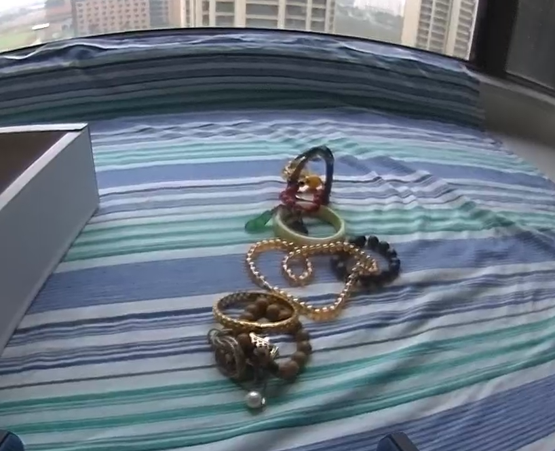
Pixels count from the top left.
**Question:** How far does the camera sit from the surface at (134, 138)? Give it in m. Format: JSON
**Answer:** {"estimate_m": 0.621}

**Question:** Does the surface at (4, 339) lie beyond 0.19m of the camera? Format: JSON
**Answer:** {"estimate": true}

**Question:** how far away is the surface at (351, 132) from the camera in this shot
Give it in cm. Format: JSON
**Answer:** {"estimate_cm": 72.2}

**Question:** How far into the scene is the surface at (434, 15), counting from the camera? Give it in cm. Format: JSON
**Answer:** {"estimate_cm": 97.8}

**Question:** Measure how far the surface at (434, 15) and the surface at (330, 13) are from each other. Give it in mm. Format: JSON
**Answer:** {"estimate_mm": 310}

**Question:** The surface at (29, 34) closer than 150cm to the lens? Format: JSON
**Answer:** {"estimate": true}

